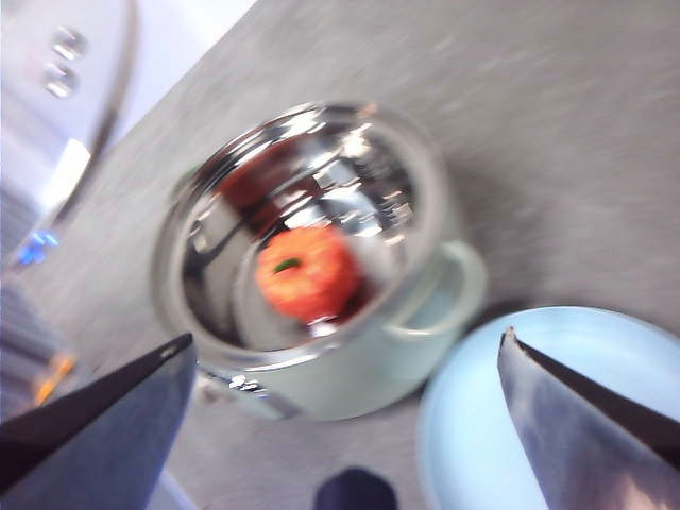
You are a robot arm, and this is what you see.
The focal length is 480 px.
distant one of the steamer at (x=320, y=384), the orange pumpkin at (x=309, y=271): The orange pumpkin.
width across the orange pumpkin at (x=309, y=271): 8 cm.
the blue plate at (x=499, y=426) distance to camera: 35 cm.
